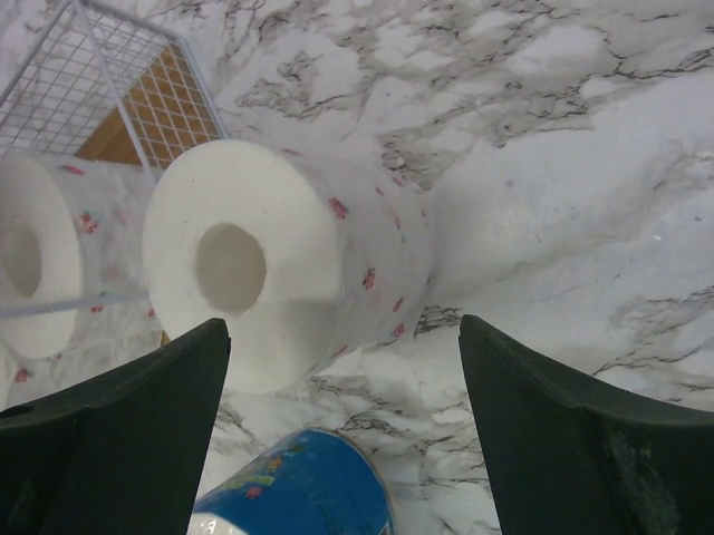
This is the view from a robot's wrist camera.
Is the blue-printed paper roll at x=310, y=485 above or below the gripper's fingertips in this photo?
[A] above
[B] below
B
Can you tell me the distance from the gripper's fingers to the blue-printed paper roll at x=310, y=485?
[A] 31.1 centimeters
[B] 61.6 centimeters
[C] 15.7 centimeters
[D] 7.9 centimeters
C
